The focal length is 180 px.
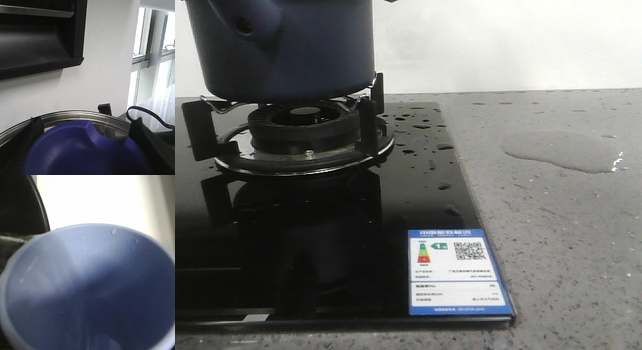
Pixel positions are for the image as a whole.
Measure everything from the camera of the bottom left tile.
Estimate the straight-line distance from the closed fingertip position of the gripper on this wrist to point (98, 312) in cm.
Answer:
2.0

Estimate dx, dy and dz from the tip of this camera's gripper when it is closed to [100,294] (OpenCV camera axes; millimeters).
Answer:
(5, -6, 14)

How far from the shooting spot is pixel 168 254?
8.8 cm

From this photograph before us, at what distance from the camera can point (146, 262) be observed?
0.335 feet

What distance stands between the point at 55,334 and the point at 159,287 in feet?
0.184

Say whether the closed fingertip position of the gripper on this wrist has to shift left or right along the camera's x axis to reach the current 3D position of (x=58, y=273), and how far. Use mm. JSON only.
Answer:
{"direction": "left", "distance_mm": 23}

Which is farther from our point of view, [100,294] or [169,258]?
[100,294]

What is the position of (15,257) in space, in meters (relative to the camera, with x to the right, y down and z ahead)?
(-0.033, -0.002, 0.084)

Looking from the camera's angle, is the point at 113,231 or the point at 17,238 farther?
the point at 17,238

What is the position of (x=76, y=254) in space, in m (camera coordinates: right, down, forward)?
(-0.007, -0.005, 0.115)

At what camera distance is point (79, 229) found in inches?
4.17

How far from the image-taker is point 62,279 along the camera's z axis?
116 millimetres

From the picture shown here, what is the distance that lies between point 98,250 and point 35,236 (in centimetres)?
3.9

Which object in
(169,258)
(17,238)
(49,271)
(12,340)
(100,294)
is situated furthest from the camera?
(17,238)

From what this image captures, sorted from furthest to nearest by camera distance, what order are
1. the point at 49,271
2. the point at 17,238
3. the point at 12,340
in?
the point at 17,238 > the point at 49,271 > the point at 12,340

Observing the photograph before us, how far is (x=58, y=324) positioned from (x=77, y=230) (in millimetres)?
53

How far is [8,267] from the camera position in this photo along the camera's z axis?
3.12 inches

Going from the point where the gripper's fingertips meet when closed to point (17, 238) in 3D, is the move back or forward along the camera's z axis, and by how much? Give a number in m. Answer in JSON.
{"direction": "forward", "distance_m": 0.037}

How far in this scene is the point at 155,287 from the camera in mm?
96

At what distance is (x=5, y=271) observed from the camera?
3.06 inches

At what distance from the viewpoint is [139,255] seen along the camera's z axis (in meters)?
0.105

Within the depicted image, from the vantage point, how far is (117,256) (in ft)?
0.377

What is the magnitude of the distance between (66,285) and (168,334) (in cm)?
6.9

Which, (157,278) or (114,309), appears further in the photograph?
(114,309)

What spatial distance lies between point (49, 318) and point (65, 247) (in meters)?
0.043

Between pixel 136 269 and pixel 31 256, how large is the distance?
6.2 centimetres

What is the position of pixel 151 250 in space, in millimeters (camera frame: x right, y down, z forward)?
(35, -6, 96)
